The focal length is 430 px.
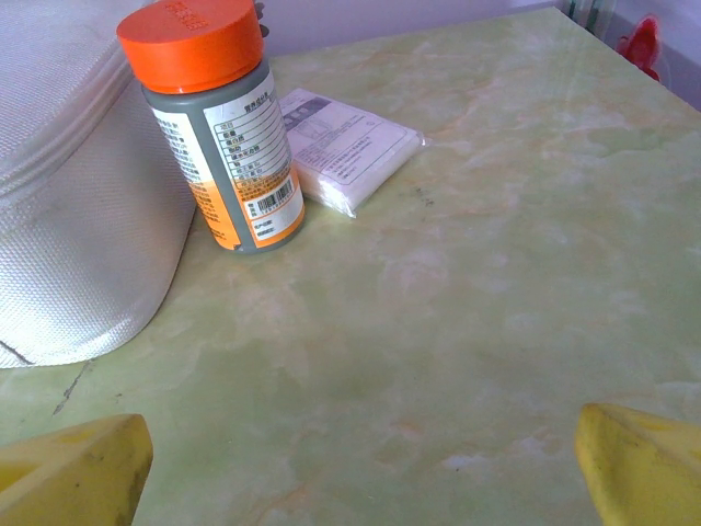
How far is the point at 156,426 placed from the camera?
0.553 ft

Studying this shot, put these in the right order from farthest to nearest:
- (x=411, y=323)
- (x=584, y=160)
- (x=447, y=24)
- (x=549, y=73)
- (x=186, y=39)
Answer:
(x=447, y=24) → (x=549, y=73) → (x=584, y=160) → (x=411, y=323) → (x=186, y=39)

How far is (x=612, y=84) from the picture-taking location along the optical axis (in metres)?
0.296

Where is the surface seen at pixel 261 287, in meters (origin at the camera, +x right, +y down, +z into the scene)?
(-0.045, 0.012, 0.209)

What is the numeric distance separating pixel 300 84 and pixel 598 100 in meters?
0.218

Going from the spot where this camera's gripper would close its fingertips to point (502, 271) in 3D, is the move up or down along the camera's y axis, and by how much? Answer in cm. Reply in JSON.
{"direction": "up", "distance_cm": 3.3}

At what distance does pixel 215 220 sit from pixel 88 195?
2.24 inches

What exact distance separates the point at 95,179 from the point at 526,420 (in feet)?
0.611

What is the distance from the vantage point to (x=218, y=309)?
20.3cm

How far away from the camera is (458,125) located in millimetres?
282

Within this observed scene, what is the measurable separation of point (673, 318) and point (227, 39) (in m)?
0.206

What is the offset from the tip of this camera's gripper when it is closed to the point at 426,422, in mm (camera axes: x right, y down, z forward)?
(26, 23, 66)

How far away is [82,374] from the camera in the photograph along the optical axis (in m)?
0.188

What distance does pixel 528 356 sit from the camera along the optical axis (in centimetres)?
17.1

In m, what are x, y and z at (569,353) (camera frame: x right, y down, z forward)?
(0.087, 0.036, 0.171)

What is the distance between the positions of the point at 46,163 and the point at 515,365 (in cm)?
18.6

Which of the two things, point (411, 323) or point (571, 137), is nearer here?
point (411, 323)

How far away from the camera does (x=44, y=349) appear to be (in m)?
0.178

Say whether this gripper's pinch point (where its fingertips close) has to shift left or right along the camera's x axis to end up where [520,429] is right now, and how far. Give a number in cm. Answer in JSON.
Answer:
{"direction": "right", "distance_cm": 5.9}

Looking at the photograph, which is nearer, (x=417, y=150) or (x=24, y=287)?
(x=24, y=287)

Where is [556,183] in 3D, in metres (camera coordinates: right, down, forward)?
(0.114, -0.045, 0.237)

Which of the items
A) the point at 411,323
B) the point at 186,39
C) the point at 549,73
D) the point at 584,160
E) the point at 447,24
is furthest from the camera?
the point at 447,24

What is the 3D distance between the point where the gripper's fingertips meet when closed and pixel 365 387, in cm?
7.9

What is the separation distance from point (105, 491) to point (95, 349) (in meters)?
0.127

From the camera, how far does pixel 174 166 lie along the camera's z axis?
222mm

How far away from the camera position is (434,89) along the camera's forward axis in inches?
12.46
